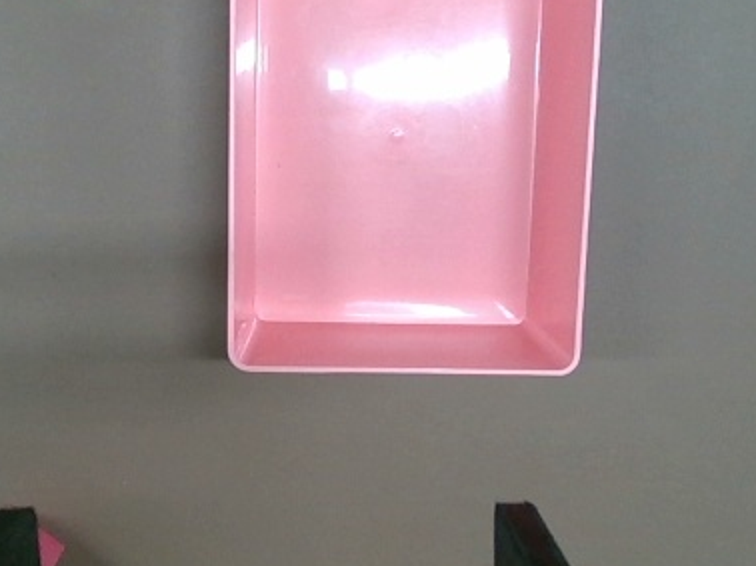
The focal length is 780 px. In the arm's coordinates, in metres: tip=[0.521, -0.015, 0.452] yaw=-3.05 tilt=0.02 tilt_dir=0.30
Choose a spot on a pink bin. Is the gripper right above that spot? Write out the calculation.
Pink bin: pixel (587, 151)
Where the gripper would land: (308, 241)
Gap right in the image ≈ 0.192 m
Gap up in the image ≈ 0.071 m
Image right, in the arm's axes = (cos(yaw), sin(yaw)) = (cos(-3.05), sin(-3.05)) = (-0.996, -0.091)
Image up, in the arm's axes = (-sin(yaw), cos(yaw)) = (0.091, -0.996)
Move = gap right × image right + gap up × image up = 0.192 × (-0.996, -0.091) + 0.071 × (0.091, -0.996) = (-0.185, -0.088) m
Goal = tip + move = (0.521, -0.015) + (-0.185, -0.088) = (0.336, -0.103) m
Distance to move = √((-0.185)² + (-0.088)²) = 0.205 m
Lined up (within 0.02 m)? 0.205 ≥ 0.02, so no
